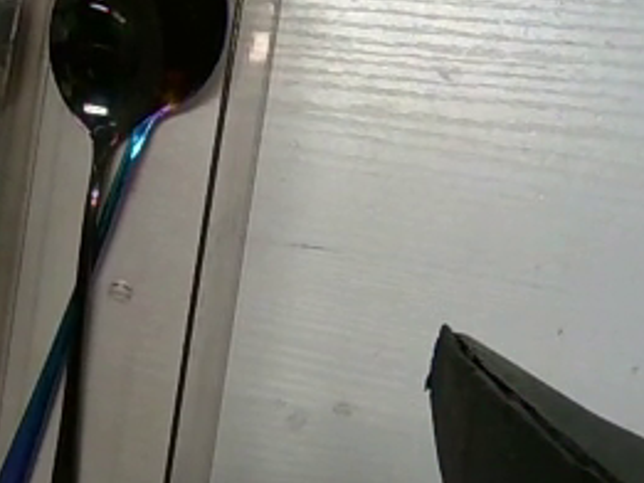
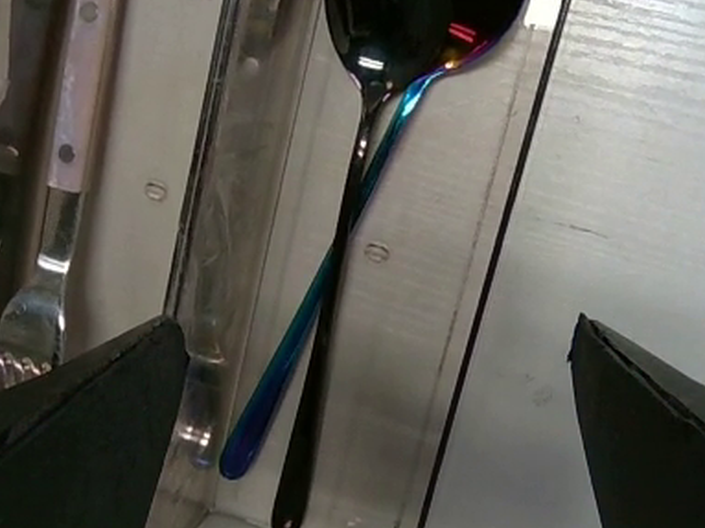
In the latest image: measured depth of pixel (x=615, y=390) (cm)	11.7
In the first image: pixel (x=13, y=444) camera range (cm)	31.9
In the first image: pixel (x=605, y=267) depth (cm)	30.4
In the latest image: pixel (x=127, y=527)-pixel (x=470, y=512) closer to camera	pixel (x=127, y=527)
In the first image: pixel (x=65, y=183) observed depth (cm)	31.9
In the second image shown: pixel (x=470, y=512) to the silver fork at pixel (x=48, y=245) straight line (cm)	17.0
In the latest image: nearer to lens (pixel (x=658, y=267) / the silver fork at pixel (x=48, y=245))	pixel (x=658, y=267)
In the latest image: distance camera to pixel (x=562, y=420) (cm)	23.1
